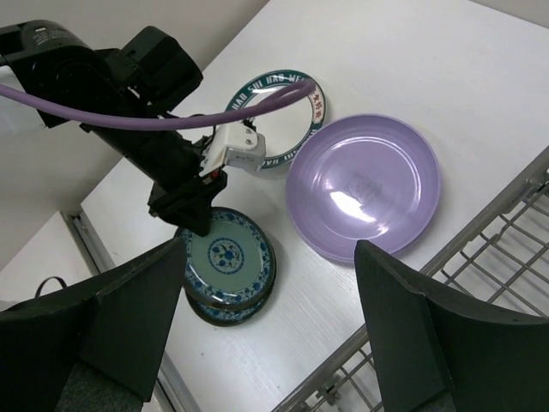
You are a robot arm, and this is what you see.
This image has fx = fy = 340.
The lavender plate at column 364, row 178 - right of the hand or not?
Yes
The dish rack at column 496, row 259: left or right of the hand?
Right!
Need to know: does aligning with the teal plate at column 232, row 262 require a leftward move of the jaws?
Yes
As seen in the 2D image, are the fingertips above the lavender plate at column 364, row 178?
No.
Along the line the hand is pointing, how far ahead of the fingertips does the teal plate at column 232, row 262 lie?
That'd be 15.2 centimeters.
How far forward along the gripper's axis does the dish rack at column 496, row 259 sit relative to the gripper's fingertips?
About 11.3 centimeters along the axis.
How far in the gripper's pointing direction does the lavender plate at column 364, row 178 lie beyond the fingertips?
23.9 centimeters along the approach axis.
